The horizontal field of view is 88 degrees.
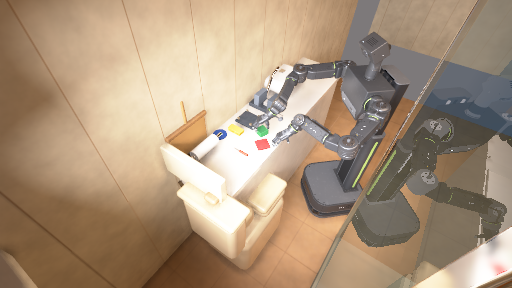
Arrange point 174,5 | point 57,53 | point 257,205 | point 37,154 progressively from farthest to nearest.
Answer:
point 257,205 → point 174,5 → point 37,154 → point 57,53

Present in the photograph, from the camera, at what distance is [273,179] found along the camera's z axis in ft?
5.968

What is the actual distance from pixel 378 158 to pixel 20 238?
2807 millimetres

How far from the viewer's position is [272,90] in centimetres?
203.8

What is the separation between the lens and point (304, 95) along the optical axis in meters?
2.045

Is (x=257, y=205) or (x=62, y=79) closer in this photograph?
(x=62, y=79)

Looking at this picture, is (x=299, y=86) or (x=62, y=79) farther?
(x=299, y=86)

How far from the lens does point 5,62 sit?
0.700 m

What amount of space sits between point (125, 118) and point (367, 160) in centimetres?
157.6

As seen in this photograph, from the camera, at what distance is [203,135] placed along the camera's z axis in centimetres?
162.8

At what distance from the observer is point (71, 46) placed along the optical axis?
2.668 ft

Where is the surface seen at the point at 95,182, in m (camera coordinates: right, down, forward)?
(-0.680, 0.163, 1.118)

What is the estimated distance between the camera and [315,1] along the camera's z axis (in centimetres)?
214.0

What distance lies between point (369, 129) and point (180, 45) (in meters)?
0.968

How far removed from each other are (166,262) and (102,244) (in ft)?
2.487

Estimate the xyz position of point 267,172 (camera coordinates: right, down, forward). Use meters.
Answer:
(0.079, 0.196, 1.819)

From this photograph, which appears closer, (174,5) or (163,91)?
(174,5)

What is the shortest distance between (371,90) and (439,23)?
12.366 feet

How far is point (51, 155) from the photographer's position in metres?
0.912

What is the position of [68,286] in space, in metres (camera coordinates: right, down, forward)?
(-0.893, 0.679, 1.257)

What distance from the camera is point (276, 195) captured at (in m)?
1.739

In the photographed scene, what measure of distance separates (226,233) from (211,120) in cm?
69.4

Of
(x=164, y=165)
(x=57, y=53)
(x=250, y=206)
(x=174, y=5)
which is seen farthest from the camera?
(x=250, y=206)
